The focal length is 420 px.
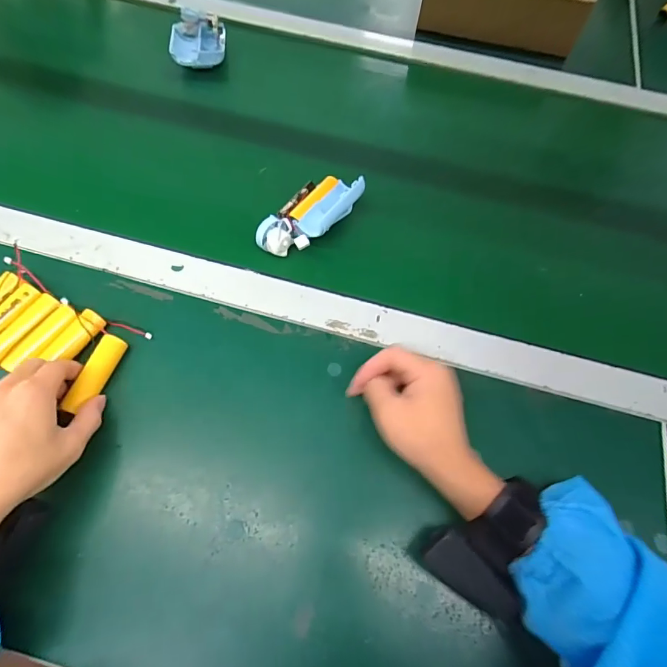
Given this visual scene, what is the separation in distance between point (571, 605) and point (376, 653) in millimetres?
137

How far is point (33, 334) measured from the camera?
0.37 meters

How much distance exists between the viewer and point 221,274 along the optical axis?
0.43 metres

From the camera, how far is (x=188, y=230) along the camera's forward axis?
0.86 meters

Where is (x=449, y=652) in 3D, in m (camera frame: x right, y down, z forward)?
(0.084, 0.231, 0.303)

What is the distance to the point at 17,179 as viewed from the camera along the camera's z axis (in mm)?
699

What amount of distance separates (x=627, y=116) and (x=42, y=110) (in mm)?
1313

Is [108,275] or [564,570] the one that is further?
[108,275]

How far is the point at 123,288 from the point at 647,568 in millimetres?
474

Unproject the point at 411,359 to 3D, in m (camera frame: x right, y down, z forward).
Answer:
(0.063, 0.021, 0.341)

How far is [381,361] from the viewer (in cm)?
34.8

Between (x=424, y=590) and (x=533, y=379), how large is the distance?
0.27 meters

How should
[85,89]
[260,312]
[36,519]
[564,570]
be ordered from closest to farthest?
[564,570]
[36,519]
[260,312]
[85,89]

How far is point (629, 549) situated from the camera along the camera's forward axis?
27.5 centimetres

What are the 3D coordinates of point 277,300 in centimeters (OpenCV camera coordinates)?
(-5.6, -3.3, 41.7)

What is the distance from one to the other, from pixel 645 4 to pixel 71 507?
3.445 ft

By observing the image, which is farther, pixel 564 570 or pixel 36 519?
pixel 36 519

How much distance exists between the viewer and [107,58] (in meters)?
1.00

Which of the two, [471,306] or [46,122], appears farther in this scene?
[46,122]

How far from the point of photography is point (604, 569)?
0.865ft

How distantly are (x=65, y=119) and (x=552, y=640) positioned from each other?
1.41m

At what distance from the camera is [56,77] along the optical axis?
102.6 centimetres

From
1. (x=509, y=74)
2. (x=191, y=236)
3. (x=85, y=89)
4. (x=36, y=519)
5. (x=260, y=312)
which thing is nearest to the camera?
(x=36, y=519)
